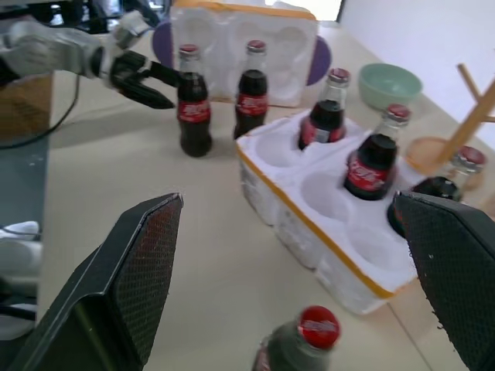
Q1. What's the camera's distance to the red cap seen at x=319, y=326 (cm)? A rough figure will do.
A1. About 18 cm.

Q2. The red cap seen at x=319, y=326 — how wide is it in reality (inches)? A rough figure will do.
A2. About 1 in.

